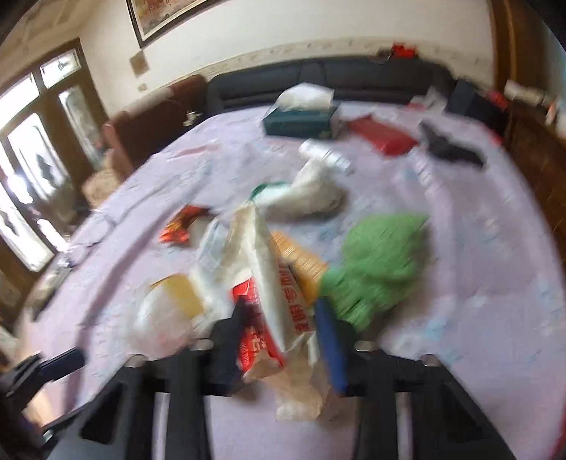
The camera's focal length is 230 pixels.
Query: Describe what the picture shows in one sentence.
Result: A dark gripper reaches over a table with a pale purple covering, where crumpled bags and packets lie in front of a dark sofa.
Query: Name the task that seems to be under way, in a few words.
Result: Picking up items from a table
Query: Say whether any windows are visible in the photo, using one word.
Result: Yes
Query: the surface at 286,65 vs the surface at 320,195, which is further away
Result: The surface at 286,65
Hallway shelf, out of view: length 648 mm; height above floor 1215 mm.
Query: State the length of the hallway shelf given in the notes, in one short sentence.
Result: The hallway shelf is 648 mm long.
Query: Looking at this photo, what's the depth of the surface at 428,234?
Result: 21.0 cm
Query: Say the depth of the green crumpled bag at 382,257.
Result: 14.4 cm
